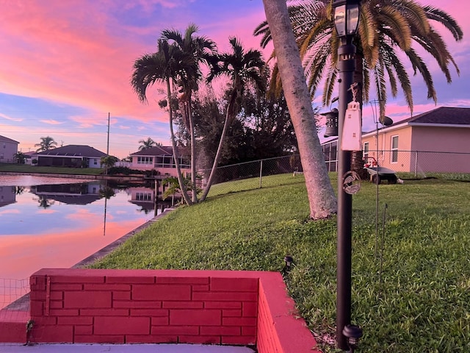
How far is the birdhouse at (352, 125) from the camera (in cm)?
244.1
